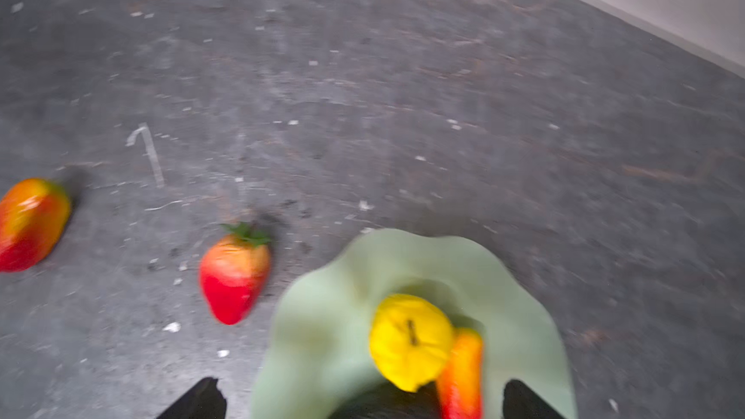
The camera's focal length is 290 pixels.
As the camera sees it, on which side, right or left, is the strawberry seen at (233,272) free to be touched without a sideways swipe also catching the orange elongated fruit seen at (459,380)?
Left
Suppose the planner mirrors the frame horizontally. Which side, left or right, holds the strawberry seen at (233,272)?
Right
